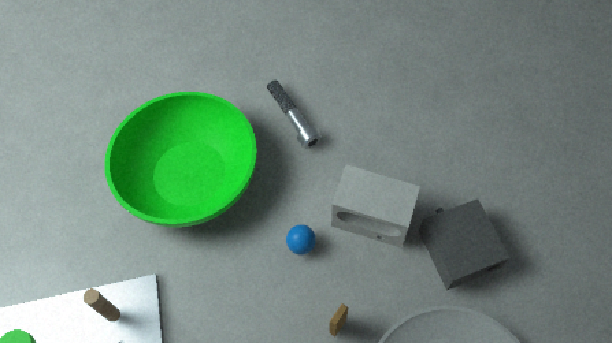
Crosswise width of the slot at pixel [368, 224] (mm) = 30
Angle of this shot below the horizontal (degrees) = 64
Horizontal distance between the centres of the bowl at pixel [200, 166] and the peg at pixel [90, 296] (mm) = 164
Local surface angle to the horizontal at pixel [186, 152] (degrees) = 0
